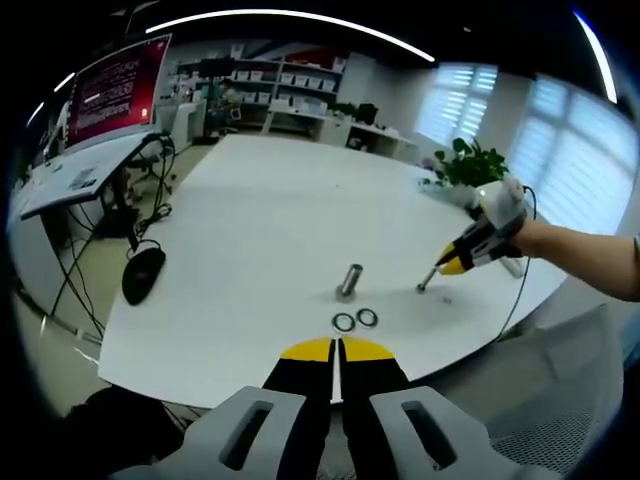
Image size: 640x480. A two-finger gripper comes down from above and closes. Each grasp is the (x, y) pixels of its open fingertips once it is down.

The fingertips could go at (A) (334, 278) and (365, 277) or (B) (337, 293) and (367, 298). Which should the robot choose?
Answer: A

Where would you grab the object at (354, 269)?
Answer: [[335, 279], [366, 282]]

